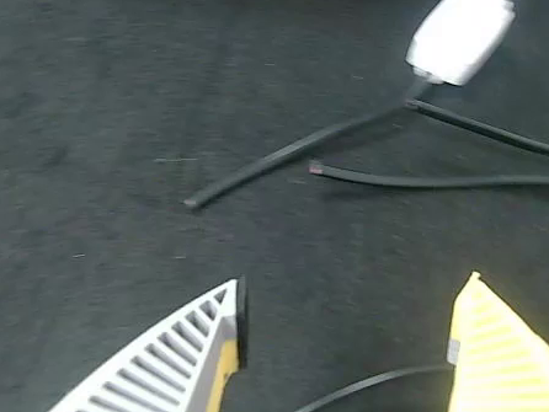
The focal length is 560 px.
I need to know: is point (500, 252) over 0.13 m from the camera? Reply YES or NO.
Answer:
YES.
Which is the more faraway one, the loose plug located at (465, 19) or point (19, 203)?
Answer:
the loose plug located at (465, 19)
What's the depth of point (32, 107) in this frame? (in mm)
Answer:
Close to 251 mm.
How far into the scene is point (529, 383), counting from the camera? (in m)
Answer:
The camera is 0.096 m from point (529, 383).
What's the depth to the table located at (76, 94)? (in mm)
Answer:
About 256 mm from the camera.
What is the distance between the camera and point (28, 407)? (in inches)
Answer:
The depth is 7.4 in.
